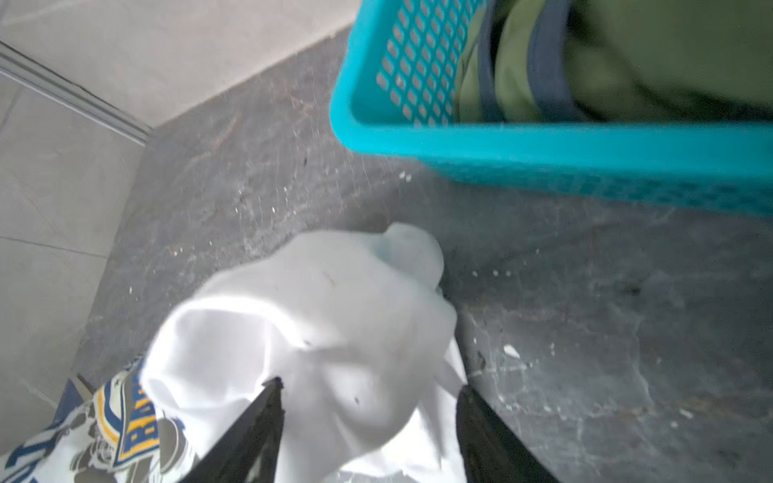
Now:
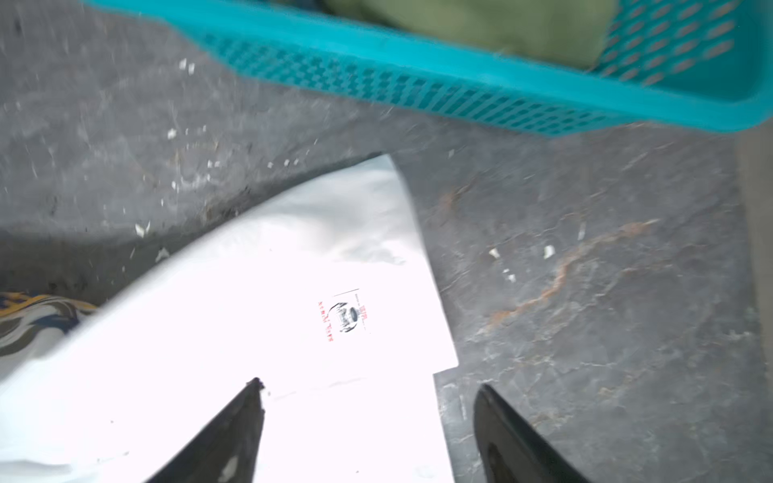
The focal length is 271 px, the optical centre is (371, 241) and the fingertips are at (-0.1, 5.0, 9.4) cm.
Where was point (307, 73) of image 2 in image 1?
[530, 180]
